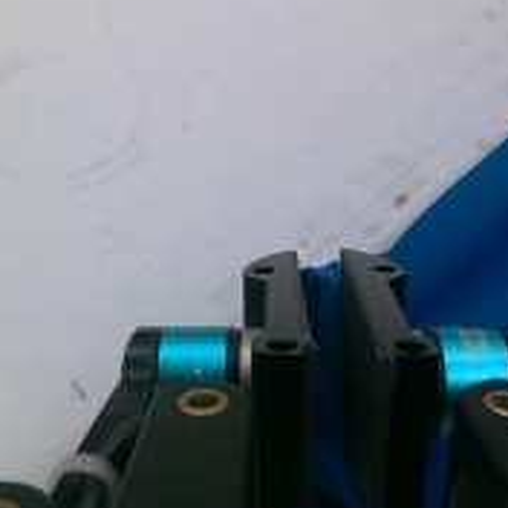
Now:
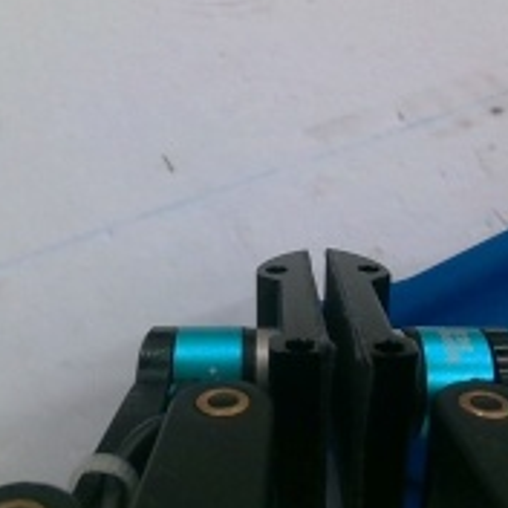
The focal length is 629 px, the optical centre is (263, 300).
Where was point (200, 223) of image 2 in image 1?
hidden
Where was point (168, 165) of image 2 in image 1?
[80, 392]
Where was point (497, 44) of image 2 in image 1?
[388, 113]
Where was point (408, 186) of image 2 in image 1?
hidden
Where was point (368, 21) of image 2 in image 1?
[247, 133]
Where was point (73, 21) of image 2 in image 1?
out of view
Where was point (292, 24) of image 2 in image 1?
[171, 166]
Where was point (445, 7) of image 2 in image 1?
[325, 83]
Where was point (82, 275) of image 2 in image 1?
out of view
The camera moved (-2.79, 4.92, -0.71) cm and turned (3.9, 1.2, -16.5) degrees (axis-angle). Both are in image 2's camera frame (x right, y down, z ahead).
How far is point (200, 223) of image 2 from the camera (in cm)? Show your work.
Match in image 1: hidden, so can't triangulate
Depth ≈ 14.0 cm
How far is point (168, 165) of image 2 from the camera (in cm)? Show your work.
Match in image 1: (80, 392)
Lens distortion: small
With the camera's turn undone = (80, 392) rotated by (-3.9, -1.2, 16.5) degrees = (39, 377)
Parallax in y = 377 − 165 = 212 px
Pixels from centre = 377 − 300 = 77 px
Depth = (focal length × move down − pixels from centre × move ahead) ÷ parallax = (629 × 4.92 − 77 × (-0.71)) ÷ 212 = (3094.68 − (-54.67)) ÷ 212 = 3149.35 ÷ 212 = 14.9 cm
